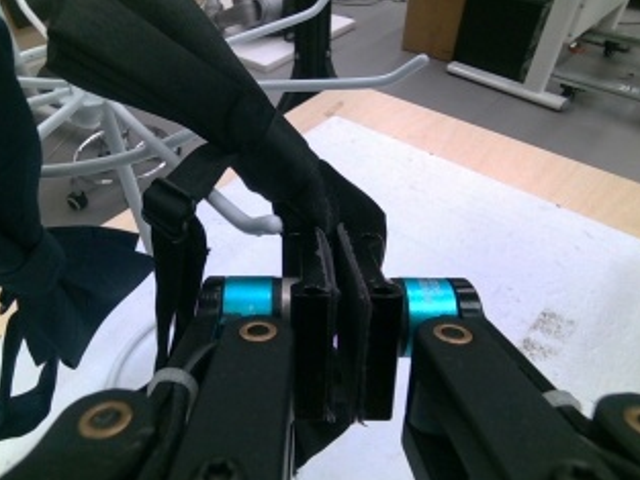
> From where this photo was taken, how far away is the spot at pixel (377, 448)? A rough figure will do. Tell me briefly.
It's 0.26 metres away.
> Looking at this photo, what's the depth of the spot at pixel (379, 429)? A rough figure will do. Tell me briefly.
Estimated at 0.27 metres.
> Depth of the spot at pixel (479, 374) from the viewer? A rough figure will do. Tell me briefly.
Looks like 0.06 metres.
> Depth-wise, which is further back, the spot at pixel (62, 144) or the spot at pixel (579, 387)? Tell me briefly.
The spot at pixel (62, 144), by depth.
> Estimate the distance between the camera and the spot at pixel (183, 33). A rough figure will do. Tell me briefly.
0.08 metres or so.
